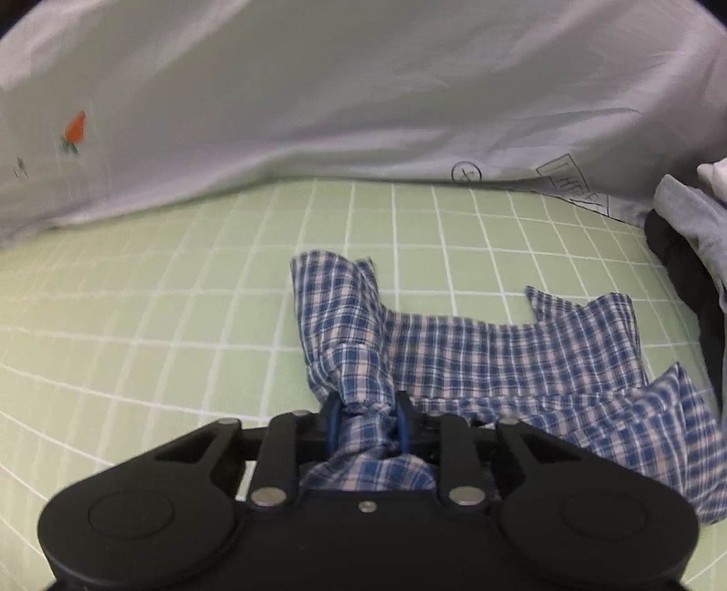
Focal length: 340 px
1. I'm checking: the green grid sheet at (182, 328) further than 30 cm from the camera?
No.
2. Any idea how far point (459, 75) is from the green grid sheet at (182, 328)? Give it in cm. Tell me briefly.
The Euclidean distance from point (459, 75) to the green grid sheet at (182, 328) measures 30.3 cm.
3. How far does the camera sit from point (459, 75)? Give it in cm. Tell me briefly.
Seen from the camera, point (459, 75) lies at a depth of 24.1 cm.
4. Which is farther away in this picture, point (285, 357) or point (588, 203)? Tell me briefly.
Of the two, point (285, 357) and point (588, 203), the farther is point (588, 203).
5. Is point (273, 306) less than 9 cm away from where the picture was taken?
No.
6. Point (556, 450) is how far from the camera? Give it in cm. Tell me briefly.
The camera sees point (556, 450) at a depth of 7.2 cm.
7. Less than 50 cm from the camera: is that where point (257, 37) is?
Yes.
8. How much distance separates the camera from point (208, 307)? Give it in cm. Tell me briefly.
Point (208, 307) appears at a camera distance of 20.8 cm.
